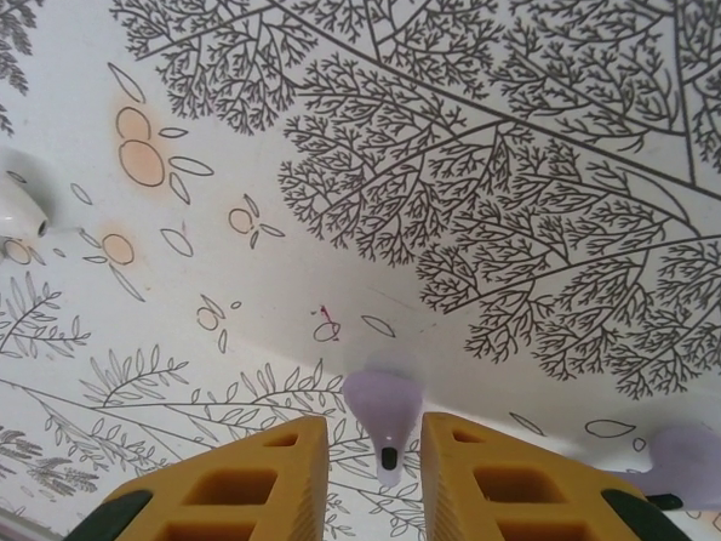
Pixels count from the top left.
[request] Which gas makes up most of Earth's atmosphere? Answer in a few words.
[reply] Nitrogen
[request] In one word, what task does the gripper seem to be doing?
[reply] Grasping
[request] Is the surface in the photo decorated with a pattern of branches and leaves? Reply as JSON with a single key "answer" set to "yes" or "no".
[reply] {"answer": "yes"}
[request] The spot at column 81, row 518 is how far from the camera (centimetres)? Leave out the unit.
[reply] 17.7
[request] Checking: how far is the pale purple plastic earbud at column 382, row 408 from my camera right now (centimetres)? Leave out the unit.
[reply] 10.0
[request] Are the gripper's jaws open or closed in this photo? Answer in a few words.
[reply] Partly open
[request] For the spot at column 559, row 369 and the spot at column 667, row 44, whose distance to the camera is larger?
[reply] spot at column 559, row 369
